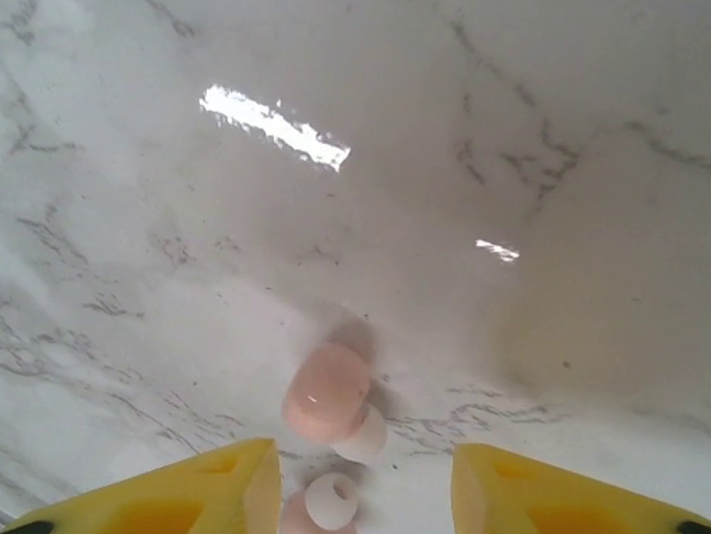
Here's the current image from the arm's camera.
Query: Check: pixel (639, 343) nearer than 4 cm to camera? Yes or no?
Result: no
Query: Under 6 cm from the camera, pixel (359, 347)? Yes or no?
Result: no
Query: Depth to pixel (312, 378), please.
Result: approximately 11 cm
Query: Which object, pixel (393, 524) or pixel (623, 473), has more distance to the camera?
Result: pixel (393, 524)
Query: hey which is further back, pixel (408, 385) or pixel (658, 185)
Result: pixel (408, 385)
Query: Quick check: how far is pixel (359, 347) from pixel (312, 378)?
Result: approximately 1 cm
